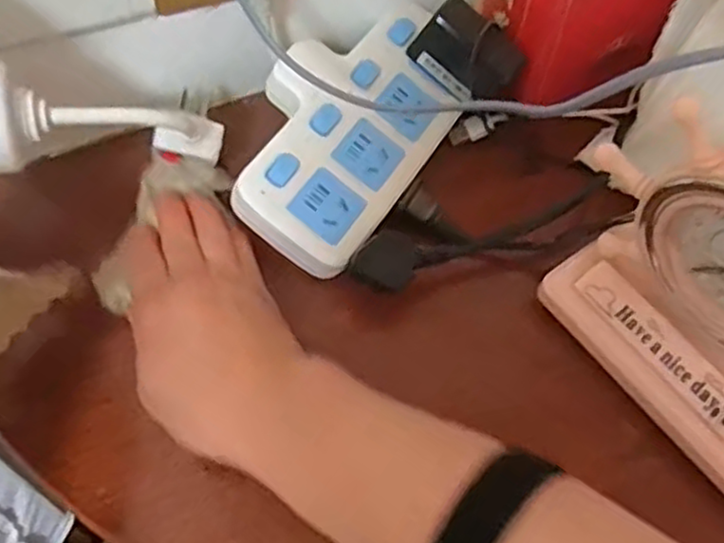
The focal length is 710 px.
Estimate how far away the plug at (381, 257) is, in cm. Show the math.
Edge pixels: (360, 248), (413, 277)
Actual size ≈ 3.2 cm
Size in pixels = √((413 - 360)² + (277 - 248)²) = 60 px
Distance from the camera = focal length × actual size / size in pixels = 710 × 3.2 / 60 = 37.9 cm
